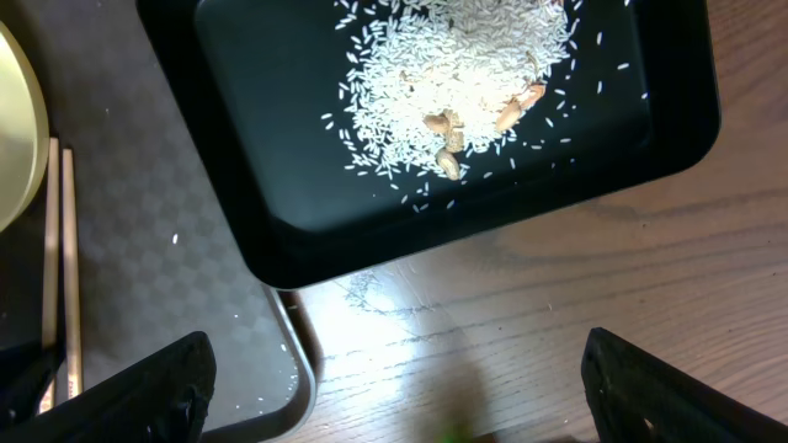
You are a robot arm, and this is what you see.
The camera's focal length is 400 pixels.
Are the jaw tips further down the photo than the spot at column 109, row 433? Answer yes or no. no
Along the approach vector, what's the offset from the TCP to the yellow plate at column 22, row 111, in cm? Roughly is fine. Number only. 17
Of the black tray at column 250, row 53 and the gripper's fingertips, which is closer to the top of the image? the black tray at column 250, row 53
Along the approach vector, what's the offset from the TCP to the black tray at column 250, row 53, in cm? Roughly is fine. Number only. 19
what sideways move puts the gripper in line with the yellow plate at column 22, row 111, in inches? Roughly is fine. left by 9
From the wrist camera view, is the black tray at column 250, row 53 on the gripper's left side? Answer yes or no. yes
